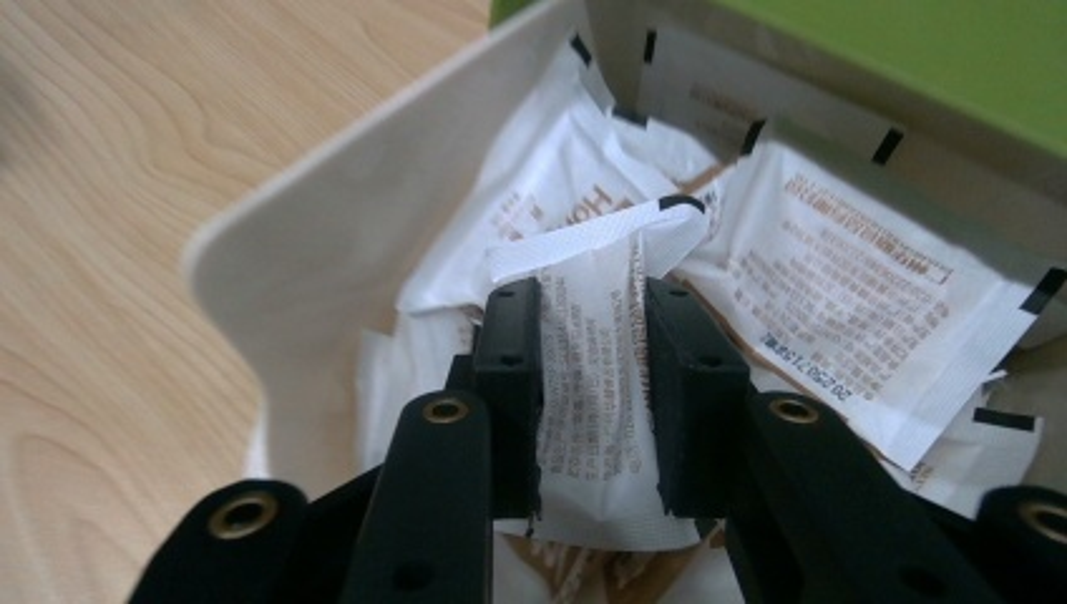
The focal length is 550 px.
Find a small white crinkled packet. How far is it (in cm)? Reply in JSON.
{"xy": [871, 295], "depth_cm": 11.0}
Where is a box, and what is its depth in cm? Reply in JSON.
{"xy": [300, 260], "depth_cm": 10.3}
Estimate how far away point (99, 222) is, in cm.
22.8
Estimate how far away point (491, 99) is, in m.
0.118
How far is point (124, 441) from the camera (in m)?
0.180
